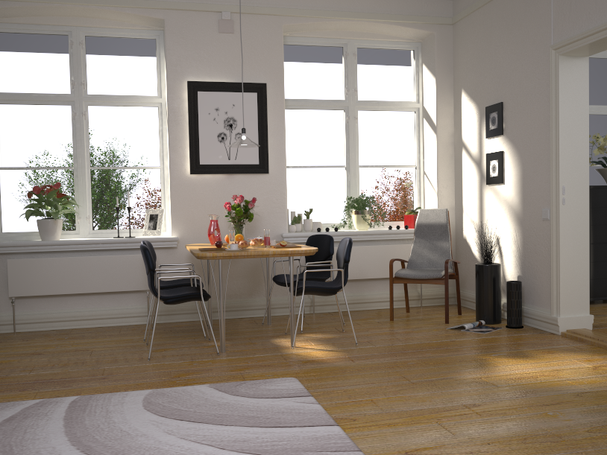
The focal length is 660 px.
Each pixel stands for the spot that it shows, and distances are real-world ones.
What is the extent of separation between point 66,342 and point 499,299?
12.0ft

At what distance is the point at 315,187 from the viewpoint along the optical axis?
6.95 metres

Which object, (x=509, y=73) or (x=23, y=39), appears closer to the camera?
(x=509, y=73)

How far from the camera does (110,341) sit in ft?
17.7

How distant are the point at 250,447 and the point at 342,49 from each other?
506cm

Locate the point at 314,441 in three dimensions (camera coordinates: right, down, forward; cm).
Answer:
(5, 94, 289)

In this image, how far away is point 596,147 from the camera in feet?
25.3

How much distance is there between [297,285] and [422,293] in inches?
78.2

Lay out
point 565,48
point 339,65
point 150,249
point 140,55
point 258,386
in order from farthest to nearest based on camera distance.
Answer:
point 339,65 → point 140,55 → point 150,249 → point 565,48 → point 258,386

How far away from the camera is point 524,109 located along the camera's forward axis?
218 inches

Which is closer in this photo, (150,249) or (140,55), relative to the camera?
(150,249)

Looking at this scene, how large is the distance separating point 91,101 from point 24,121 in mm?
627

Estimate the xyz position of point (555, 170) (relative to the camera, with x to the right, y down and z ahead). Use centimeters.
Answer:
(198, -45, 512)

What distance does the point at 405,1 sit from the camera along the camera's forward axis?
6.70 m

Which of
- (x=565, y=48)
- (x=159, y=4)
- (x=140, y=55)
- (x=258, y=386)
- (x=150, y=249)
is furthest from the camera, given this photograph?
(x=140, y=55)

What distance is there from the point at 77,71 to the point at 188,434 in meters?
4.42

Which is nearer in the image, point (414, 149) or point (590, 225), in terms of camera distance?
point (590, 225)

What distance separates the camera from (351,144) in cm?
698

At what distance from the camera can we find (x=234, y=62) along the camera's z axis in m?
6.33

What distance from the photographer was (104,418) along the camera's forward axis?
3.31m

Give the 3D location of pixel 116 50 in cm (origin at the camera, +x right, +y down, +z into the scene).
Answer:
(-180, -171, 648)

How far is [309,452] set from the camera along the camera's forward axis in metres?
2.76

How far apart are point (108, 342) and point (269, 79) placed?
9.39 ft
